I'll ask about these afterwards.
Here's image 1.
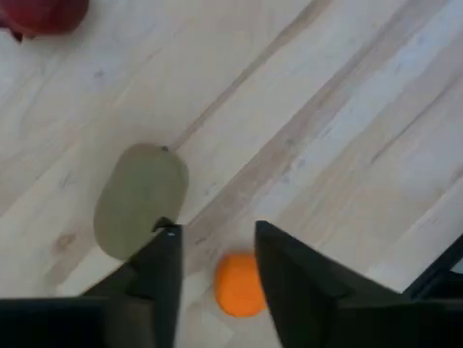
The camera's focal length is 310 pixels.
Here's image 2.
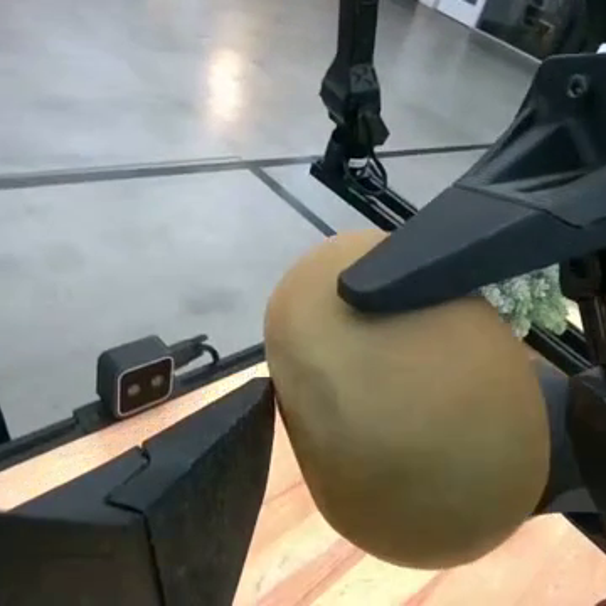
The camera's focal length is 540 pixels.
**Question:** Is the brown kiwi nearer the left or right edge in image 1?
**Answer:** left

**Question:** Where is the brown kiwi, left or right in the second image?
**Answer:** right

